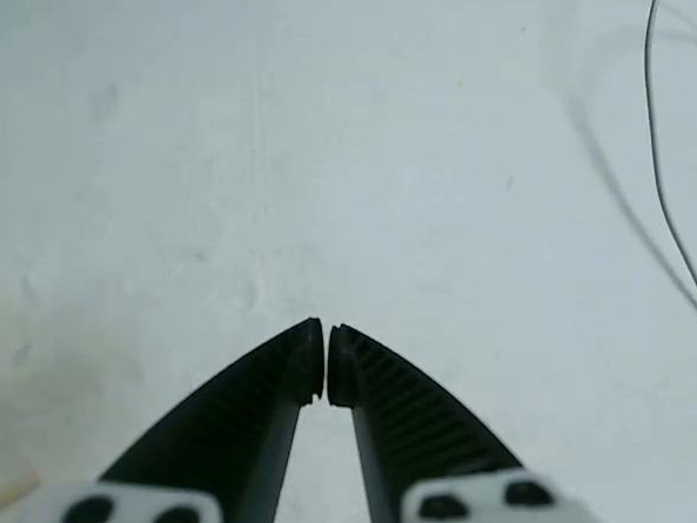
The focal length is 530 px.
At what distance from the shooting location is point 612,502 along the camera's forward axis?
10.62 inches

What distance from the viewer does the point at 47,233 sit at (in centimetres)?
27.3

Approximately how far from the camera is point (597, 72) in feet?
1.173

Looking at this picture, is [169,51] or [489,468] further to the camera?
[169,51]

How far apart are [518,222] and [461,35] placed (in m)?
0.134

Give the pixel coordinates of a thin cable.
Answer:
(665, 213)

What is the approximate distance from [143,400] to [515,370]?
188 millimetres

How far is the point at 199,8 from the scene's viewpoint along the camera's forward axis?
0.330m

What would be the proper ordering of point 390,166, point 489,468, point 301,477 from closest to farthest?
point 489,468
point 301,477
point 390,166

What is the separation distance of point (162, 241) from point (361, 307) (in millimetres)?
110

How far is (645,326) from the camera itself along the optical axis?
30.3 cm

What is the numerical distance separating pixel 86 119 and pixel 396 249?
188mm

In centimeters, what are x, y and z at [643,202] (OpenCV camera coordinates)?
(18.0, -3.6, 32.9)

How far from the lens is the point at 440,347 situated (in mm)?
283

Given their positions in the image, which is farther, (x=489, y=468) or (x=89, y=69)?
(x=89, y=69)

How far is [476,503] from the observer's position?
76mm

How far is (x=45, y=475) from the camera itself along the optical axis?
238 millimetres

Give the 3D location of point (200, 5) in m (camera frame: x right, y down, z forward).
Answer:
(-0.092, -0.160, 0.331)
